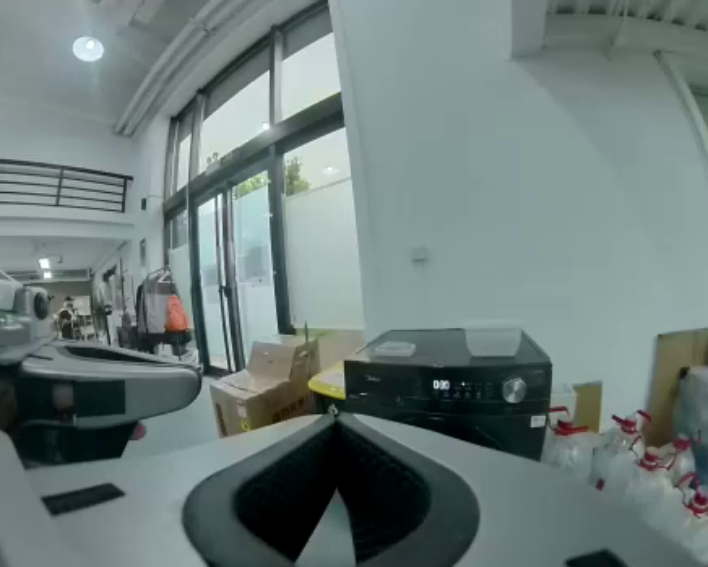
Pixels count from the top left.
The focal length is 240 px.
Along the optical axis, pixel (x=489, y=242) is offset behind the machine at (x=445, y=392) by 0.6 m.
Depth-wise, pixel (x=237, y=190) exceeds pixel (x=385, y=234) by 1.1 m.
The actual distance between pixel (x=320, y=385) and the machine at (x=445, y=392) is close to 0.9 m.
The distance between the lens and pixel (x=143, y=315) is 2.7 m.
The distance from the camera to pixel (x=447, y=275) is 1.3 m.
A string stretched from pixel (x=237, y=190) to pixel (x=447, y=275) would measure 2.5 m.
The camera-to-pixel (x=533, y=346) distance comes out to 0.6 m.
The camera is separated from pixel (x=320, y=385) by 1.3 m.
